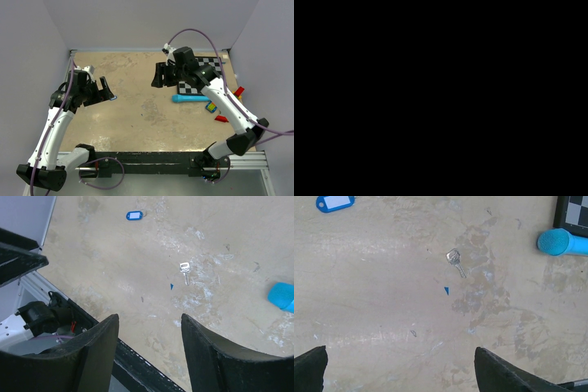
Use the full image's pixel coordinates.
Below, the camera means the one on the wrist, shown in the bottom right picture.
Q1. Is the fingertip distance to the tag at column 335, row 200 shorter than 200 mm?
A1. No.

